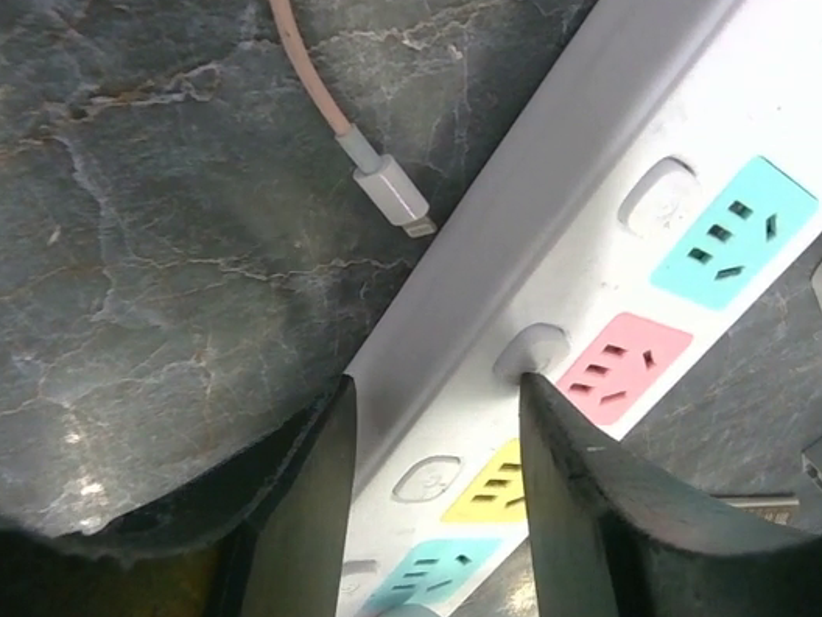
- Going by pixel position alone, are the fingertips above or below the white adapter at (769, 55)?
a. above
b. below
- b.
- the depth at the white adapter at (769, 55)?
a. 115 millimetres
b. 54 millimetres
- a.
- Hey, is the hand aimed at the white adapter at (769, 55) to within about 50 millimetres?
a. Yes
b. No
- b.
